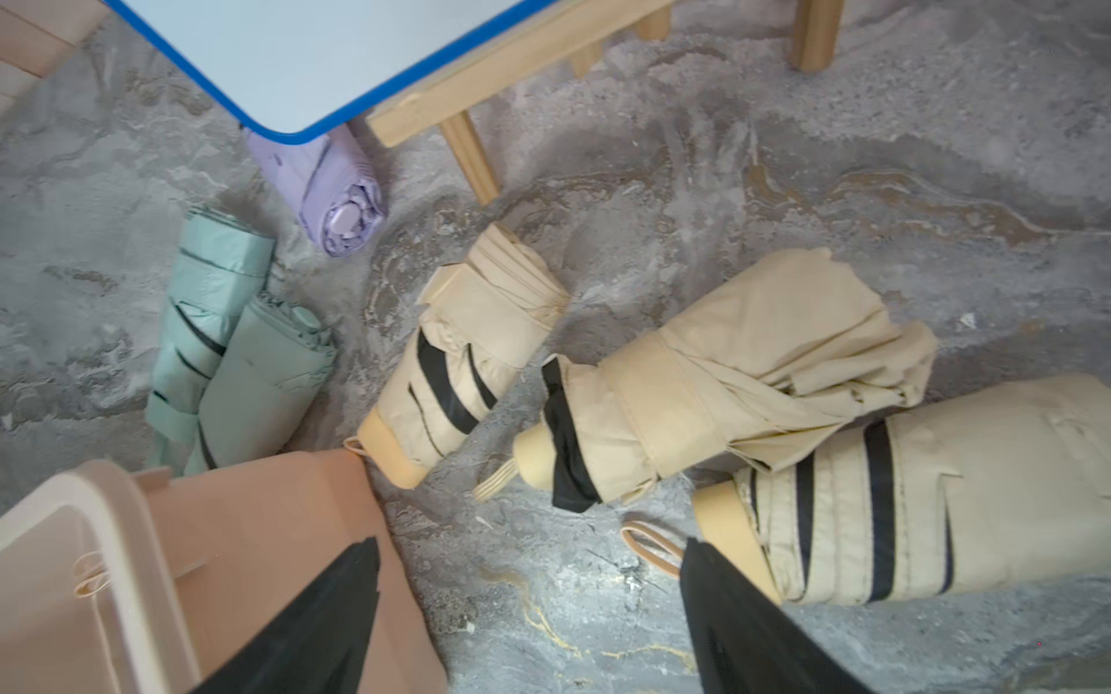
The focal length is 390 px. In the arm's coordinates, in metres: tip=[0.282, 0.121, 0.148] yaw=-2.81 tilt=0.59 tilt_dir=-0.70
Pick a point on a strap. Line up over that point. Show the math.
Strap: at (634, 528)
Spot straight below the gripper: (594, 472)
Offset right in the image ~ 0.013 m
Offset up in the image ~ -0.043 m
Image right, in the arm's axes = (cos(yaw), sin(yaw)) = (cos(-2.81), sin(-2.81)) = (-0.946, -0.326)
Image up, in the arm's axes = (-sin(yaw), cos(yaw)) = (0.326, -0.946)
Move = offset right * image right + offset up * image up = 0.013 * (-0.946, -0.326) + (-0.043) * (0.326, -0.946) = (-0.026, 0.036) m
Target = tip + move = (0.282, 0.121) + (-0.026, 0.036) = (0.256, 0.157) m
Distance to move = sqrt((-0.026)**2 + 0.036**2) = 0.044 m
Already lined up (within 0.02 m)? 0.044 >= 0.02, so no
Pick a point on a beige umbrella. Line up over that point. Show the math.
Beige umbrella: at (784, 355)
Spot straight below the gripper: (594, 472)
Offset right in the image ~ 0.074 m
Offset up in the image ~ 0.048 m
Image right, in the arm's axes = (cos(yaw), sin(yaw)) = (cos(-2.81), sin(-2.81)) = (-0.946, -0.326)
Image up, in the arm's axes = (-sin(yaw), cos(yaw)) = (0.326, -0.946)
Move = offset right * image right + offset up * image up = 0.074 * (-0.946, -0.326) + 0.048 * (0.326, -0.946) = (-0.054, -0.070) m
Target = tip + move = (0.282, 0.121) + (-0.054, -0.070) = (0.228, 0.051) m
Distance to move = sqrt((-0.054)**2 + (-0.070)**2) = 0.088 m
Already lined up (within 0.02 m)? 0.088 >= 0.02, so no
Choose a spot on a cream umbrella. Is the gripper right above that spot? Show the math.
Cream umbrella: at (958, 497)
Spot straight below the gripper: (594, 472)
Offset right in the image ~ 0.137 m
Offset up in the image ~ -0.003 m
Image right, in the arm's axes = (cos(yaw), sin(yaw)) = (cos(-2.81), sin(-2.81)) = (-0.946, -0.326)
Image up, in the arm's axes = (-sin(yaw), cos(yaw)) = (0.326, -0.946)
Move = offset right * image right + offset up * image up = 0.137 * (-0.946, -0.326) + (-0.003) * (0.326, -0.946) = (-0.131, -0.042) m
Target = tip + move = (0.282, 0.121) + (-0.131, -0.042) = (0.151, 0.079) m
Distance to move = sqrt((-0.131)**2 + (-0.042)**2) = 0.138 m
Lined up (within 0.02 m)? 0.138 >= 0.02, so no
